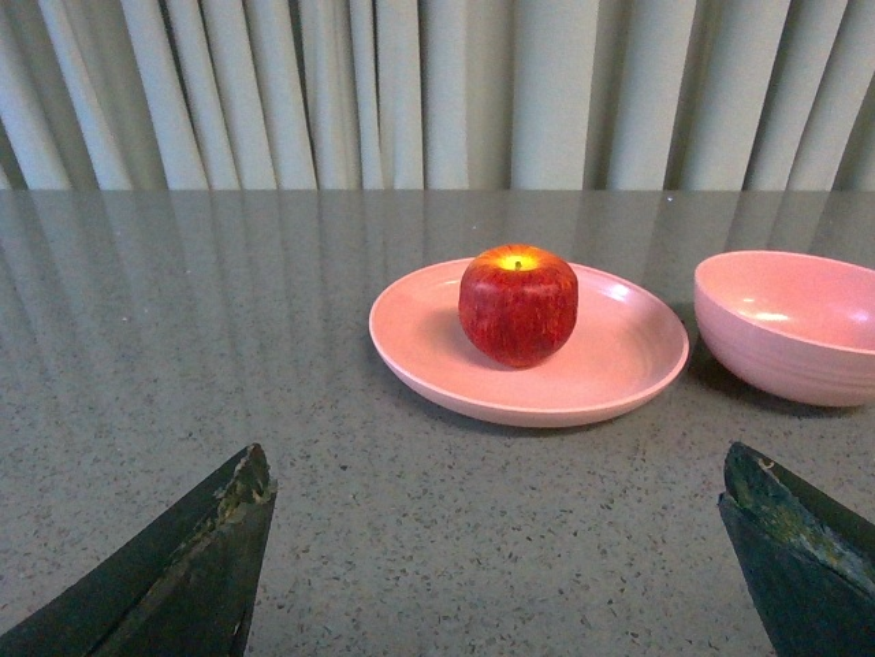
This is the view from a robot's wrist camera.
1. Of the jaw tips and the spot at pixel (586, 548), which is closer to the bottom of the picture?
The spot at pixel (586, 548).
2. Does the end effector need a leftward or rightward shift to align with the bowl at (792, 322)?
Right.
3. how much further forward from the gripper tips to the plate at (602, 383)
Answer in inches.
Around 7.4 in.
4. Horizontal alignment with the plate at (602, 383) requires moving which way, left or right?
Right.
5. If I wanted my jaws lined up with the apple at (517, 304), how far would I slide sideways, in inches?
1.4 in right.
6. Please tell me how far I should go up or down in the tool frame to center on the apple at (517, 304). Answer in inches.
2.5 in down.
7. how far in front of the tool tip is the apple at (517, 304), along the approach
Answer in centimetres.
Around 19.0 cm.
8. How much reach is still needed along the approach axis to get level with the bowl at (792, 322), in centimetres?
Around 24.9 cm.
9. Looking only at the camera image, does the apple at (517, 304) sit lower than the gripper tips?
No.
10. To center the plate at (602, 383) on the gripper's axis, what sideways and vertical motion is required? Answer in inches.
3.5 in right and 4.6 in down.
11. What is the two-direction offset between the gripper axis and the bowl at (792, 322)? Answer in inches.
9.3 in right and 4.2 in down.
